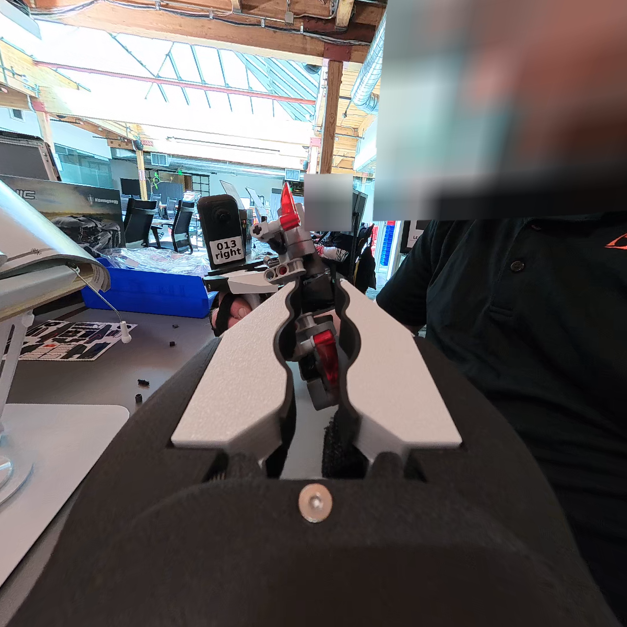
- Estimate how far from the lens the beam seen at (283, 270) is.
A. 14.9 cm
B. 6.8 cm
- A. 14.9 cm
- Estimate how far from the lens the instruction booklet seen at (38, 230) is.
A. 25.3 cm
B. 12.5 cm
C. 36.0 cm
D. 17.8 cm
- A. 25.3 cm
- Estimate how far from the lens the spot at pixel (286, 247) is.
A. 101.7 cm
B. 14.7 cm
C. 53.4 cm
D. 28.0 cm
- B. 14.7 cm
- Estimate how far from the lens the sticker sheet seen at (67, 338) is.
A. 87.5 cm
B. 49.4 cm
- B. 49.4 cm
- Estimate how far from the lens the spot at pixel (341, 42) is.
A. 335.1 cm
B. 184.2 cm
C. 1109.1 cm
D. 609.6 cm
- A. 335.1 cm
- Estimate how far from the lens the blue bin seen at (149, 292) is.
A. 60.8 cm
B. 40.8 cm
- A. 60.8 cm
